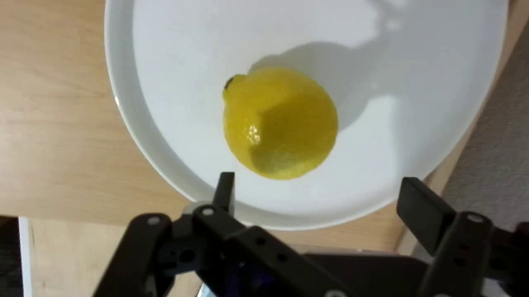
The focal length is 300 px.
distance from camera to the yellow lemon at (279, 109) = 6.7 in.
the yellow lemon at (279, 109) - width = 2.7 in.
